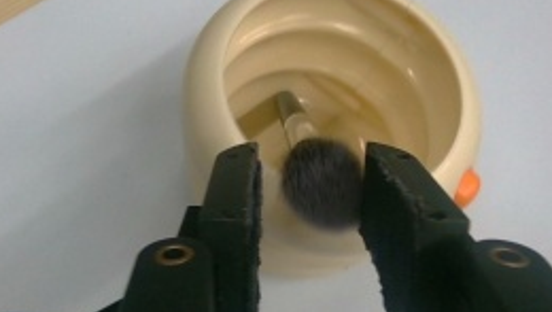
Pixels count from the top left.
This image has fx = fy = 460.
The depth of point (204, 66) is 14.1 centimetres.
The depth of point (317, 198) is 10.7 centimetres.
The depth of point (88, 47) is 24.7 centimetres.
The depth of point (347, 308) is 21.7 centimetres.
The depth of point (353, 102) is 19.5 centimetres.
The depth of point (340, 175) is 10.9 centimetres.
